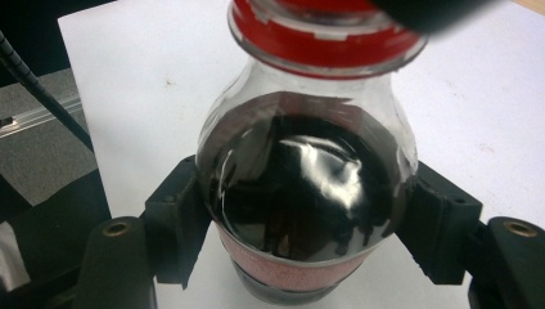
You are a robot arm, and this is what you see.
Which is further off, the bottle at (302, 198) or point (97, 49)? point (97, 49)
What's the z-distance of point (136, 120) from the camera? roughly 0.260 m
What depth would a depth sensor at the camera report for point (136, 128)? roughly 0.254 m
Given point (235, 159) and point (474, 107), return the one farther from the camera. point (474, 107)
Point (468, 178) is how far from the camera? roughly 0.208 m
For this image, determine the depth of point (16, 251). roughly 0.257 m
